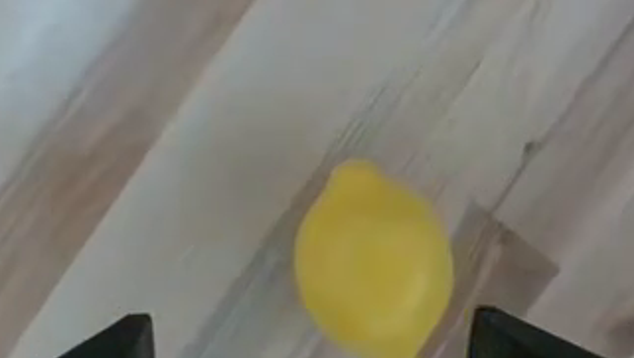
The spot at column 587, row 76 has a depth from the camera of 21 cm.
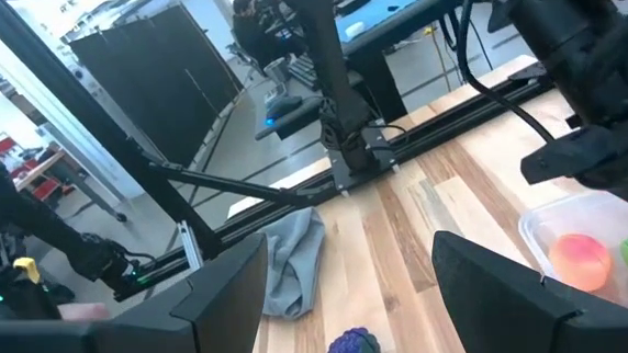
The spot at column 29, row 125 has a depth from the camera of 401 cm.
